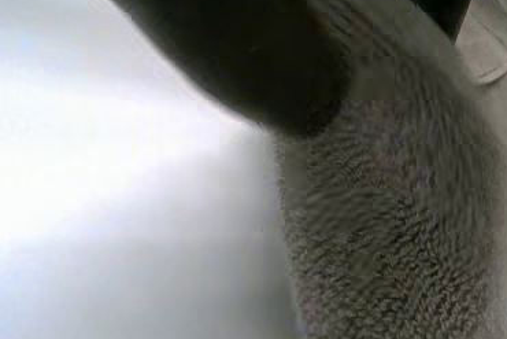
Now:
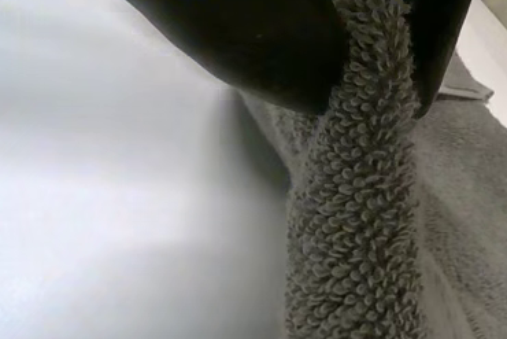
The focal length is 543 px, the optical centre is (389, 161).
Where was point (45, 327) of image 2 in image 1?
[101, 246]
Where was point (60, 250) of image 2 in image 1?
[114, 166]
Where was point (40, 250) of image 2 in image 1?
[92, 165]
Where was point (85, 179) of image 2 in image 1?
[137, 95]
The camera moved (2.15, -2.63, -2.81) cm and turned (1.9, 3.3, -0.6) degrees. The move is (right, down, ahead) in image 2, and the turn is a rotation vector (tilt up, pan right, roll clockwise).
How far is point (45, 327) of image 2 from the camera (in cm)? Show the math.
In image 1: (101, 246)
Lens distortion: small
Without the rotation = (101, 246) rotated by (-1.9, -3.3, 0.6) degrees = (57, 264)
Parallax in y = 264 - 327 = -63 px
Pixels from centre = 264 - 161 = 103 px
Depth = (focal length * move down - pixels from centre * move ahead) / parallax = (543 * (-2.63) - 103 * (-2.81)) / (-63) = (-1428.09 - (-289.43)) / (-63) = -1138.66 / (-63) = 18.1 cm
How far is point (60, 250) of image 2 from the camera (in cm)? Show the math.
In image 1: (114, 166)
Lens distortion: small
Without the rotation = (114, 166) rotated by (-1.9, -3.3, 0.6) degrees = (73, 181)
Parallax in y = 181 - 250 = -69 px
Pixels from centre = 181 - 161 = 20 px
Depth = (focal length * move down - pixels from centre * move ahead) / parallax = (543 * (-2.63) - 20 * (-2.81)) / (-69) = (-1428.09 - (-56.2)) / (-69) = -1371.89 / (-69) = 19.9 cm
